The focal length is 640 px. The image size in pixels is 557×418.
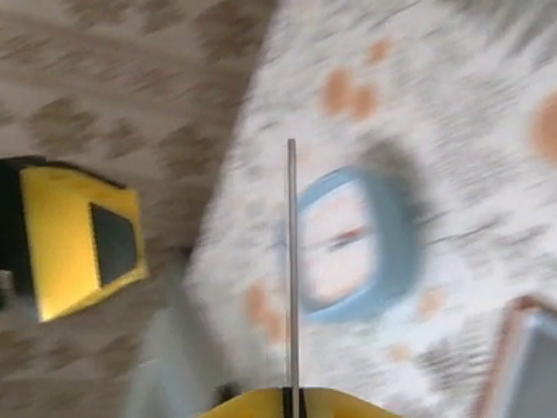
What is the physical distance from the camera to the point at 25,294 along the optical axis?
0.24 meters

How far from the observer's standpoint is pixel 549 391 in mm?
304

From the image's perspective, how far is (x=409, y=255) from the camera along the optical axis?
1.295ft

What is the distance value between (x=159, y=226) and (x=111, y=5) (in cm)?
25.6

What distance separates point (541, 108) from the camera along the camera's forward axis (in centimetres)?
33.4

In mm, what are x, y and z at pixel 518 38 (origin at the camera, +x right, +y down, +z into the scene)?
(135, -96, 352)

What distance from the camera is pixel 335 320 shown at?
1.374ft

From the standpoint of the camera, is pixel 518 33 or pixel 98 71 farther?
pixel 98 71

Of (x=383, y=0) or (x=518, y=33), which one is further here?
(x=383, y=0)

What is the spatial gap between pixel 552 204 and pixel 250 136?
0.35 m

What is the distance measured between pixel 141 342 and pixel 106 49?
37.4 cm

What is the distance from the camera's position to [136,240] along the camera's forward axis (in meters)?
0.20

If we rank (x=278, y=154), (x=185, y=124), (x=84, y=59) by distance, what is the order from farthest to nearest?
(x=185, y=124), (x=84, y=59), (x=278, y=154)

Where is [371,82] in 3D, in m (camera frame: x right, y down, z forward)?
(0.069, -0.093, 0.467)

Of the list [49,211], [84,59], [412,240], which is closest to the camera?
[49,211]

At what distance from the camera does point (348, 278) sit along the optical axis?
1.339ft

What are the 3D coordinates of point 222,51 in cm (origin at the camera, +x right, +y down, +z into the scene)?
(-5.9, -16.9, 68.0)

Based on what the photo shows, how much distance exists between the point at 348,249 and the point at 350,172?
0.05 metres

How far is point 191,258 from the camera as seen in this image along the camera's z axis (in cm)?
74.9

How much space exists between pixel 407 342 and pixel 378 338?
28mm

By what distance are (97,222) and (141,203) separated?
533mm

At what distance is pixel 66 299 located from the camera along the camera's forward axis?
0.749 feet

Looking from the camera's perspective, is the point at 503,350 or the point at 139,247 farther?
the point at 503,350
